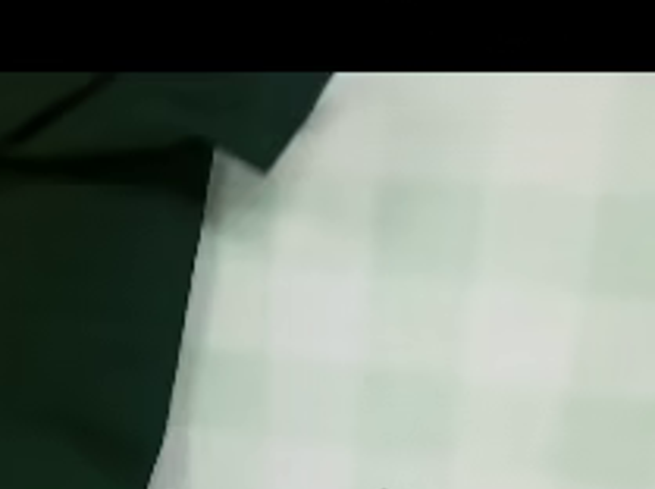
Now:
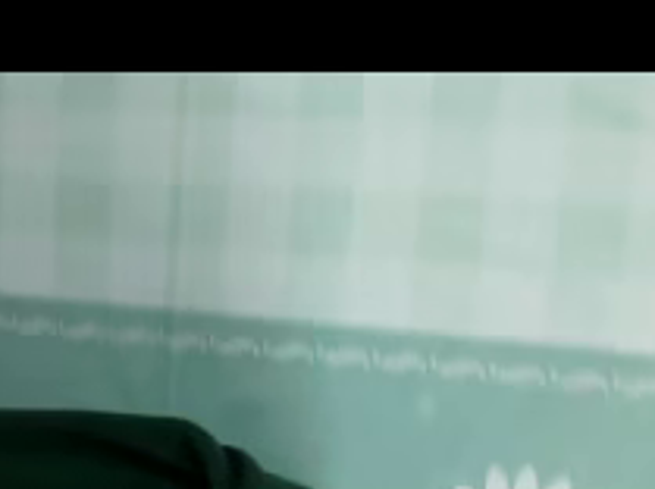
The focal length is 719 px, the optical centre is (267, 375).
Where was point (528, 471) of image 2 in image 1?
out of view
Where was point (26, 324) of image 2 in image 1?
out of view
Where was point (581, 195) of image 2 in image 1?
[626, 378]
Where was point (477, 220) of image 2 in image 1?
[471, 400]
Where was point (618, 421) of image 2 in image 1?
out of view
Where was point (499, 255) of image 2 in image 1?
[500, 448]
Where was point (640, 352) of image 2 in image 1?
out of view
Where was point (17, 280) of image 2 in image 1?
out of view
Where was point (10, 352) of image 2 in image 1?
out of view
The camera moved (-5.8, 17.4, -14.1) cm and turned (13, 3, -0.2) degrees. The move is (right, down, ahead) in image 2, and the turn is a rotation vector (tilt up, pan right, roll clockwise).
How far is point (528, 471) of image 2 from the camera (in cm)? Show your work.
Same point in image 1: out of view, so can't triangulate
Depth by eye ≈ 44.2 cm
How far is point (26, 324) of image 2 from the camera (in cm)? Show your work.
Same point in image 1: out of view, so can't triangulate
Depth by eye ≈ 49.2 cm
